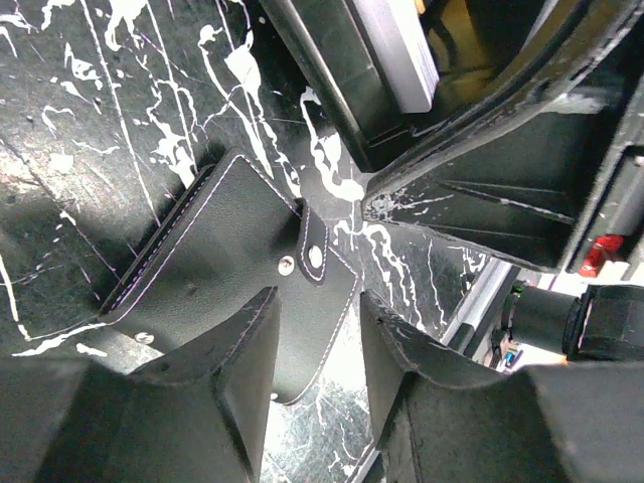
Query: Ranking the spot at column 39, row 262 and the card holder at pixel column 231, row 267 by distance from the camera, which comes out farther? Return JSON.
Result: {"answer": "card holder at pixel column 231, row 267"}
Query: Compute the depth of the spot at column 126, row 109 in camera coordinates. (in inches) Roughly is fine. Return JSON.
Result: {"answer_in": 5}
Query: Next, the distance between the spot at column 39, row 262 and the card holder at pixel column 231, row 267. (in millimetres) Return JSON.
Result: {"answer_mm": 63}
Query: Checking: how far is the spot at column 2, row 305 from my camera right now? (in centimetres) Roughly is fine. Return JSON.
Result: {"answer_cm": 12}
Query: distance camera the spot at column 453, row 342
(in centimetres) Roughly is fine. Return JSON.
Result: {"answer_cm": 36}
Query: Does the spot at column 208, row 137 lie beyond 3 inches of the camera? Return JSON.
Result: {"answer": true}
